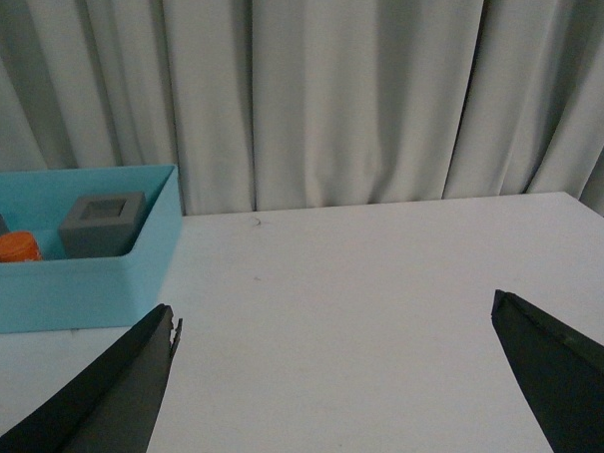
What's the fingertip-to-target distance if the target is the blue box at column 101, row 303, in cm? 39.4 centimetres
